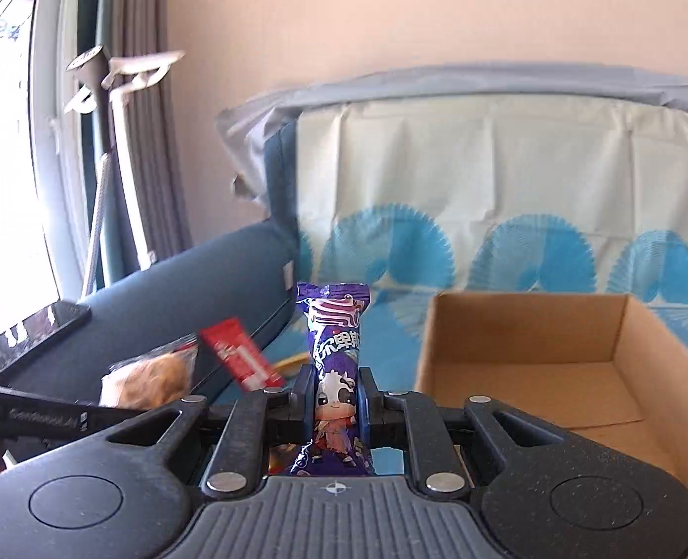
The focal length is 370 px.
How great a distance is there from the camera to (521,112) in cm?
61.9

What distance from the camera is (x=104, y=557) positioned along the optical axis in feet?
0.10

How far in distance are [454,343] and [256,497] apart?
45.2cm

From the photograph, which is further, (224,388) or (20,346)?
(224,388)

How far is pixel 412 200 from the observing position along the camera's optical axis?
2.291 feet

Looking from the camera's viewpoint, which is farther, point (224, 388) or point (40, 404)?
point (224, 388)

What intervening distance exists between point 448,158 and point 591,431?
53.8 cm

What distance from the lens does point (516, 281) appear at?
0.66 meters

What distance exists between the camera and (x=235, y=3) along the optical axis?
831 mm

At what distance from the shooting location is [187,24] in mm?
884

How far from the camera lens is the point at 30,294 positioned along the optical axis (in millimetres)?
840

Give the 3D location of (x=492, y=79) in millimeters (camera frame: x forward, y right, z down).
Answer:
(633, 304, -409)

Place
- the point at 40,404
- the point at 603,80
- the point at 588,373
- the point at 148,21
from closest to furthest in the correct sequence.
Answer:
the point at 40,404 → the point at 588,373 → the point at 603,80 → the point at 148,21

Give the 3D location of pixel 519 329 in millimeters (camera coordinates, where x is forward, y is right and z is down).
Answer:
(439, 228, 64)

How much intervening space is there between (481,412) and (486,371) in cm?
40.9

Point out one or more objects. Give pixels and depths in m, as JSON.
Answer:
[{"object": "purple candy wrapper", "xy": [335, 352], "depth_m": 0.139}]

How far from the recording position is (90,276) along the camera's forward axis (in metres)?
0.70

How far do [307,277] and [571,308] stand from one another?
508 mm
